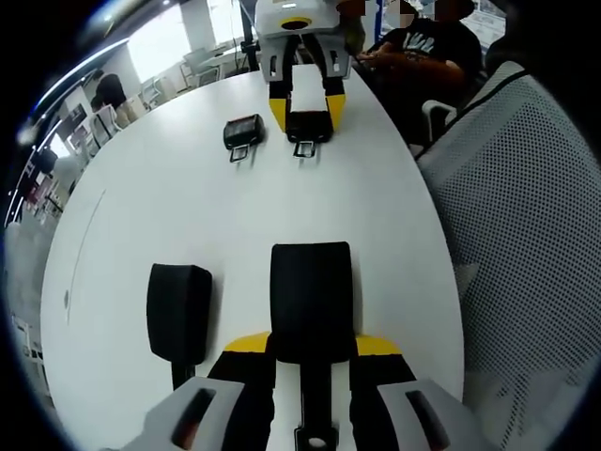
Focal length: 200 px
> I want to know how far point <387, 116> is from the camera.
A. 23.9 cm B. 187.5 cm C. 94.3 cm D. 47.5 cm
A
> Given point <432, 286> and point <339, 79>, return the one closer to the camera.
A. point <339, 79> B. point <432, 286>
B
> What's the distance to point <444, 186> from the camera position?
A. 25.9 cm B. 12.1 cm C. 17.7 cm
C
